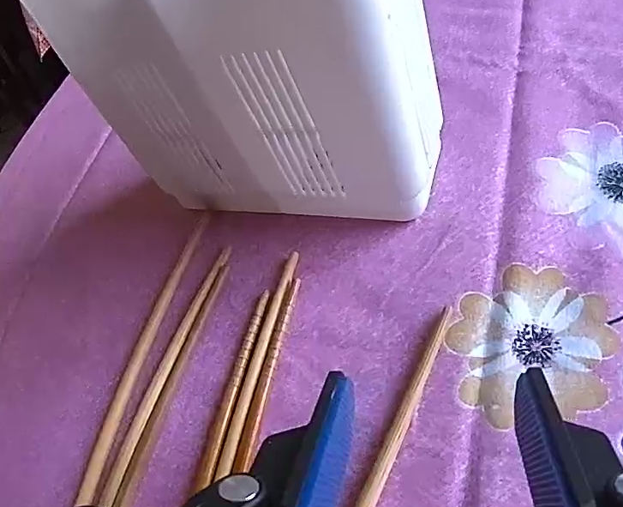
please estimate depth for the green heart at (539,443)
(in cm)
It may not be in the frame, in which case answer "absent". absent
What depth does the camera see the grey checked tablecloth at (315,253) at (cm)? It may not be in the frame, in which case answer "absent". absent
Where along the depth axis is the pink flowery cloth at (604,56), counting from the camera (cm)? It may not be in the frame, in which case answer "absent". 24 centimeters
